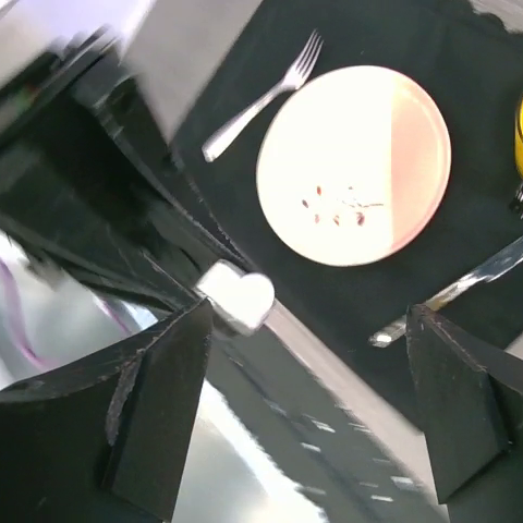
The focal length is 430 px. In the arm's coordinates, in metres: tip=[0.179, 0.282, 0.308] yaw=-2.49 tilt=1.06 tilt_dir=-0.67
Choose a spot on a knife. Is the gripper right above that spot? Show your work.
Knife: at (517, 251)
Going straight down, the gripper lands at: (428, 318)
Offset right in the picture ≈ 0.080 m
Offset up in the picture ≈ 0.060 m
Picture right, in the arm's axes = (cos(yaw), sin(yaw)) = (cos(-2.49), sin(-2.49)) = (-0.795, -0.606)
Picture up, in the arm's axes = (-sin(yaw), cos(yaw)) = (0.606, -0.795)
Move = offset right × picture right + offset up × picture up = 0.080 × (-0.795, -0.606) + 0.060 × (0.606, -0.795) = (-0.027, -0.096) m
Goal = tip + move = (0.179, 0.282) + (-0.027, -0.096) = (0.152, 0.186) m
Distance to move = √((-0.027)² + (-0.096)²) = 0.100 m
Lined up (within 0.02 m)? 0.100 ≥ 0.02, so no
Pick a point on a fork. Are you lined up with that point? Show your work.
Fork: at (299, 71)
Going straight down, the gripper lands at: (428, 318)
Offset right in the picture ≈ -0.135 m
Offset up in the picture ≈ 0.277 m
Picture right, in the arm's axes = (cos(yaw), sin(yaw)) = (cos(-2.49), sin(-2.49)) = (-0.795, -0.606)
Picture up, in the arm's axes = (-sin(yaw), cos(yaw)) = (0.606, -0.795)
Move = offset right × picture right + offset up × picture up = -0.135 × (-0.795, -0.606) + 0.277 × (0.606, -0.795) = (0.275, -0.138) m
Goal = tip + move = (0.179, 0.282) + (0.275, -0.138) = (0.454, 0.144) m
Distance to move = √(0.275² + (-0.138)²) = 0.308 m
Lined up (within 0.02 m)? 0.308 ≥ 0.02, so no
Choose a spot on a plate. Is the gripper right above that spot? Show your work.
Plate: at (354, 160)
Going straight down, the gripper lands at: (428, 318)
Offset right in the picture ≈ -0.070 m
Offset up in the picture ≈ 0.162 m
Picture right, in the arm's axes = (cos(yaw), sin(yaw)) = (cos(-2.49), sin(-2.49)) = (-0.795, -0.606)
Picture up, in the arm's axes = (-sin(yaw), cos(yaw)) = (0.606, -0.795)
Move = offset right × picture right + offset up × picture up = -0.070 × (-0.795, -0.606) + 0.162 × (0.606, -0.795) = (0.154, -0.086) m
Goal = tip + move = (0.179, 0.282) + (0.154, -0.086) = (0.333, 0.196) m
Distance to move = √(0.154² + (-0.086)²) = 0.176 m
Lined up (within 0.02 m)? 0.176 ≥ 0.02, so no
